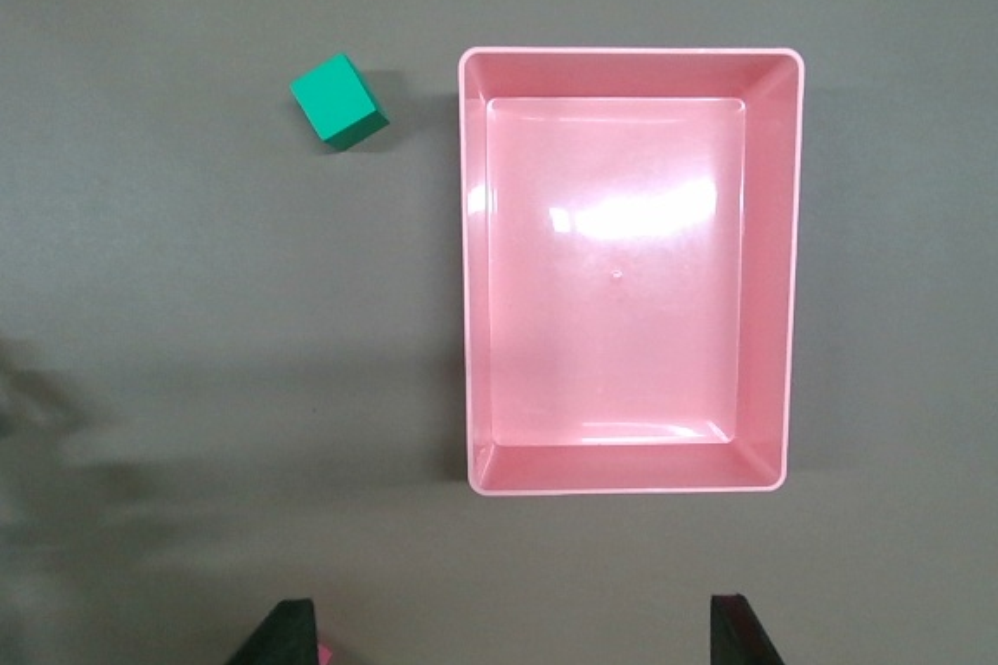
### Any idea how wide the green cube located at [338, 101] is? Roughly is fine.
Looks like 5 cm.

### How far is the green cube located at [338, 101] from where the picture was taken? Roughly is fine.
The depth is 50 cm.

